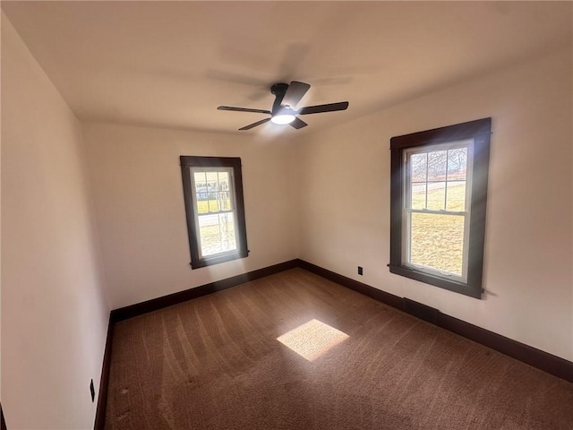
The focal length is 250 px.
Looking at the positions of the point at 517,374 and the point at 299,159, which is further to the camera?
the point at 299,159

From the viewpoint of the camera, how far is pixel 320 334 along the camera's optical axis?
266 cm

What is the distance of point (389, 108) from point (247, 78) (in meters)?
1.77

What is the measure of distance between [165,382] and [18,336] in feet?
5.18

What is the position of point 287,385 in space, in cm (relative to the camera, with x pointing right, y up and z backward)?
(1, -139, -202)

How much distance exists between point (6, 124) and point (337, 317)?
3072mm

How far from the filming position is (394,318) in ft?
9.46

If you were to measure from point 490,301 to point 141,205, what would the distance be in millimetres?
3966

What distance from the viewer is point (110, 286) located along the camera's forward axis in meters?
3.04

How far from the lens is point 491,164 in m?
2.16

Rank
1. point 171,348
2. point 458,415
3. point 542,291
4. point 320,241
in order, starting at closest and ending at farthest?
point 458,415 < point 542,291 < point 171,348 < point 320,241

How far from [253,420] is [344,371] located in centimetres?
83

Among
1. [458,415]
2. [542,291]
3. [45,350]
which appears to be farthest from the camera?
[542,291]

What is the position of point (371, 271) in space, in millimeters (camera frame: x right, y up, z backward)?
(1148, -771, -3357)

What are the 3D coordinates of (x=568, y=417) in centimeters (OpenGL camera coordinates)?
(187, -135, -164)

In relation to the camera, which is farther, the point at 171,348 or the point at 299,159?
the point at 299,159

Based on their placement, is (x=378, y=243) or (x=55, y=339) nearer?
(x=55, y=339)

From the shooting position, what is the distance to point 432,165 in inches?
102

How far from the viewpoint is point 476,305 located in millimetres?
2379

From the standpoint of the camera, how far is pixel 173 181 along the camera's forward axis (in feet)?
11.1

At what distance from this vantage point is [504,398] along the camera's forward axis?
1.81 meters

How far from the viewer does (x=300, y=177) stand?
443 cm

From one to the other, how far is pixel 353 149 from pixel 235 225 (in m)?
2.12
